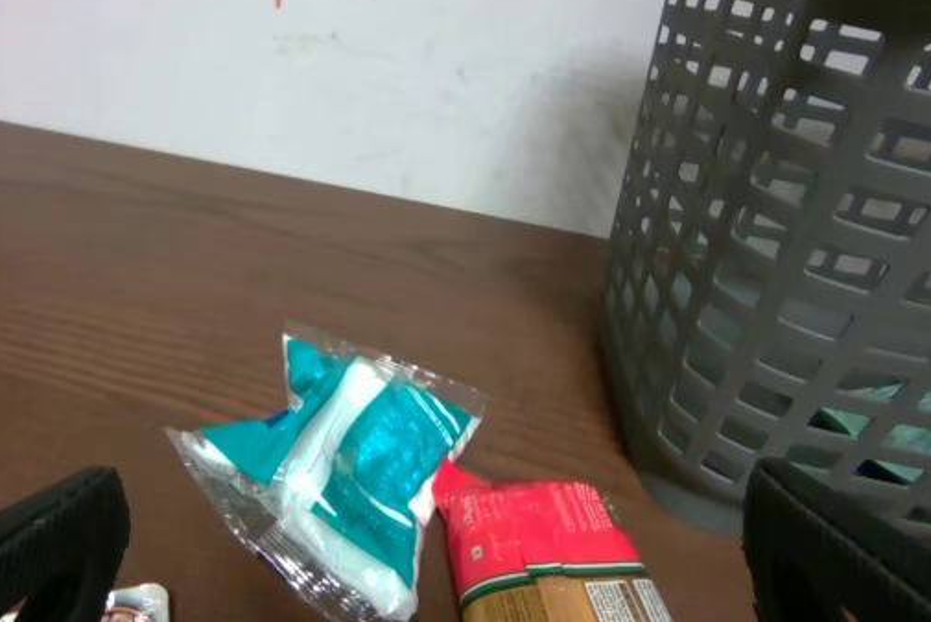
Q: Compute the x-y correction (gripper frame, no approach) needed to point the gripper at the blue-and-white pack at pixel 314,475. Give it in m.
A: 0.036 m left, 0.091 m down
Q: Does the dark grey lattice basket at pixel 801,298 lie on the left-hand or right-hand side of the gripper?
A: right
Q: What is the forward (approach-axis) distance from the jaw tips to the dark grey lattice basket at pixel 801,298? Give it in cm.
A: around 12.9 cm
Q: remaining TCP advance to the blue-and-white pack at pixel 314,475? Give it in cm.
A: around 10.3 cm
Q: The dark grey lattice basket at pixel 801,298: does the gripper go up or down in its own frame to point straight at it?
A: down
